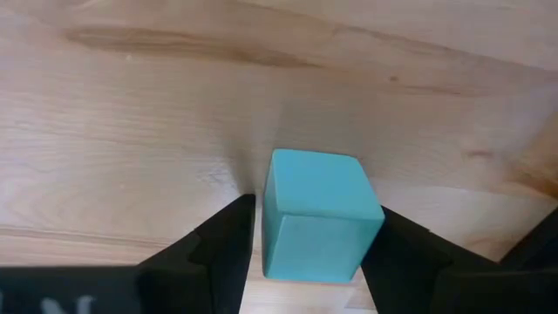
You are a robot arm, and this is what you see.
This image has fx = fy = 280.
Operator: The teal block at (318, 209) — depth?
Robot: 7.4 cm
